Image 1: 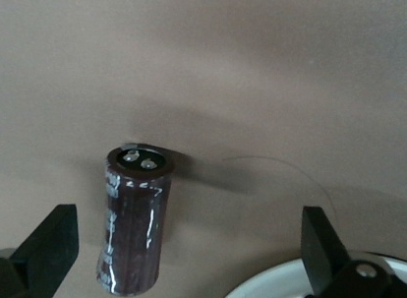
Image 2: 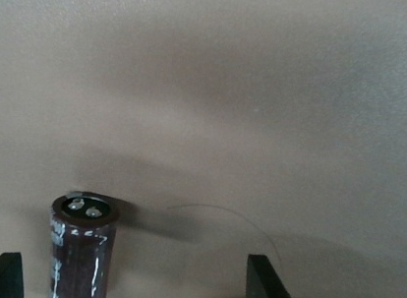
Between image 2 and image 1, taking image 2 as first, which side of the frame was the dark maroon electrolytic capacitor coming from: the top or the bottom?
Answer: the bottom
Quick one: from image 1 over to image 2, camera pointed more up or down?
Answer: up
